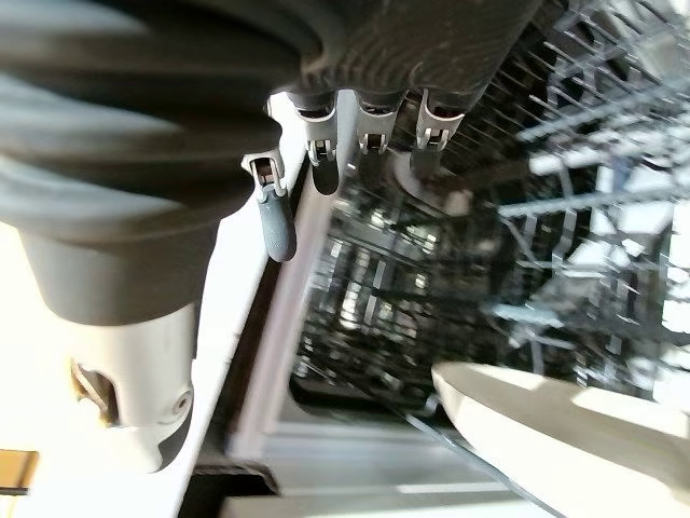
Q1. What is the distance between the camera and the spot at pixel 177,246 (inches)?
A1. Close to 2.5 in.

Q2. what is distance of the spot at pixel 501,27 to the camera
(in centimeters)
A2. Approximately 6.5 cm.

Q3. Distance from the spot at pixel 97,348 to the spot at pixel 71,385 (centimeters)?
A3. Around 2.6 cm, point to point.

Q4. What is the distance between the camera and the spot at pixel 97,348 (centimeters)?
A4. It's roughly 7.3 cm from the lens.

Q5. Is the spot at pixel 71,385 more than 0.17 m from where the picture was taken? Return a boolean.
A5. False

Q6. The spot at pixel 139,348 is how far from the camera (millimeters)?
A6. Estimated at 75 mm.

